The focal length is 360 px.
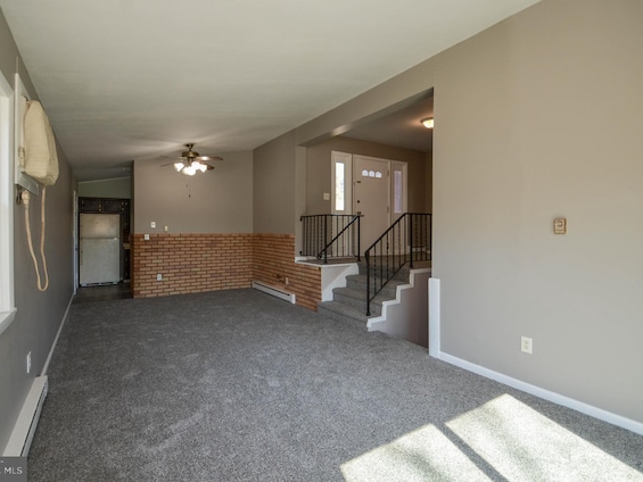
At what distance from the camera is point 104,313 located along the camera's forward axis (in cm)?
526

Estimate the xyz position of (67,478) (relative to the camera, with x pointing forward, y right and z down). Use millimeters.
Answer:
(1698, -1233, 1153)

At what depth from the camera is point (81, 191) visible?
828 centimetres

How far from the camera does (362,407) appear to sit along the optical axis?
8.03ft

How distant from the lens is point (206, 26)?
2.46m

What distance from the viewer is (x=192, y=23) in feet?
7.87

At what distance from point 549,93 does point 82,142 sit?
18.0ft

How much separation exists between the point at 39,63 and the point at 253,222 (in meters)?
5.12

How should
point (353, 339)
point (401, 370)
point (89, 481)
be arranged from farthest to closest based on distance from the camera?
1. point (353, 339)
2. point (401, 370)
3. point (89, 481)

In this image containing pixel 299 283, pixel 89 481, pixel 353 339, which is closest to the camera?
pixel 89 481

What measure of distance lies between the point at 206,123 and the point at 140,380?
10.7 ft

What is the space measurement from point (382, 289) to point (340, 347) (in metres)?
1.34

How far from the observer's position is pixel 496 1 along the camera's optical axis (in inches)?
103

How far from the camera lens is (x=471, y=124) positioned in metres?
3.12

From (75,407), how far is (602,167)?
3.87 metres

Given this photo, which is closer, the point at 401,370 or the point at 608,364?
the point at 608,364

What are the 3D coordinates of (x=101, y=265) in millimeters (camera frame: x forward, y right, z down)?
(8365, -5245, 585)

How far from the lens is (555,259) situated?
2593mm

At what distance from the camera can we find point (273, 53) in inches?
118

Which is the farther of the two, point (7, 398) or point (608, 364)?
point (608, 364)

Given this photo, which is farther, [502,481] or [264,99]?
[264,99]

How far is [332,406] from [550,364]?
161cm

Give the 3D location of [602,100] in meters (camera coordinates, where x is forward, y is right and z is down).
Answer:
(2.36, 1.83, -0.91)
